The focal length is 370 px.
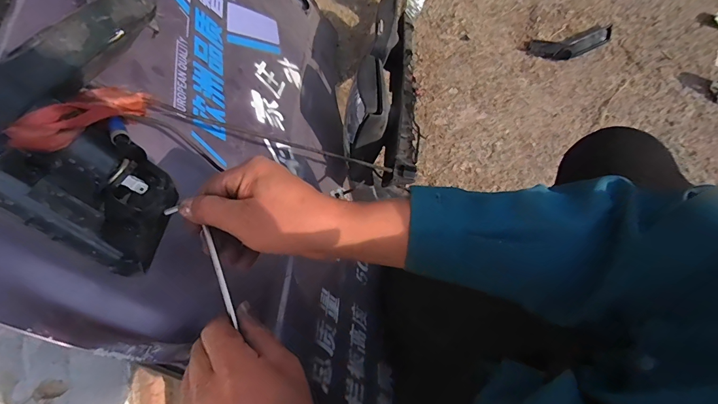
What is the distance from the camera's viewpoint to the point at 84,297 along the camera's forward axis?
0.308m

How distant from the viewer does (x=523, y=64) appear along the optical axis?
1.097 metres

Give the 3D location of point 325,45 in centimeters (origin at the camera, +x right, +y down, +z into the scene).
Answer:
(-9.6, -44.5, 103.9)

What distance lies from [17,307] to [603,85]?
1.317 m

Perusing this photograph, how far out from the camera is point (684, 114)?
1016 mm

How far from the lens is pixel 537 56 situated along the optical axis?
1095 mm

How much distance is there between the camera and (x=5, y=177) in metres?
0.283

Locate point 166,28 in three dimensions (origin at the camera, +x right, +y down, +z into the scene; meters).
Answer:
(-0.275, -0.248, 0.522)

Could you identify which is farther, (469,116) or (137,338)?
(469,116)

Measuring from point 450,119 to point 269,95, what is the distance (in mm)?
584

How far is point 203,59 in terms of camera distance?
1.834 feet

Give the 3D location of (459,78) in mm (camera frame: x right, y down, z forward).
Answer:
(304, -375, 1107)

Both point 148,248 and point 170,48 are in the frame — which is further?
point 170,48

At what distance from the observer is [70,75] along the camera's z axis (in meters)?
0.310

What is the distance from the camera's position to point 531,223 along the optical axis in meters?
0.292

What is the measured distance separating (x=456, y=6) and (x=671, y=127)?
71.7 centimetres

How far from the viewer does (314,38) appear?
98.0cm

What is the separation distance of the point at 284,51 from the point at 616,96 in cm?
91.9

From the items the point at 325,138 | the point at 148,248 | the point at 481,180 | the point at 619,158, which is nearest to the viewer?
the point at 148,248

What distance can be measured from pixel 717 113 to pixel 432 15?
0.851 meters

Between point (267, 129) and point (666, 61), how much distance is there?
119.3 cm

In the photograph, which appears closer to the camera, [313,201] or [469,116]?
[313,201]

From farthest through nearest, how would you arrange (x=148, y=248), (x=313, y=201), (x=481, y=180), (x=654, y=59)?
(x=654, y=59)
(x=481, y=180)
(x=148, y=248)
(x=313, y=201)
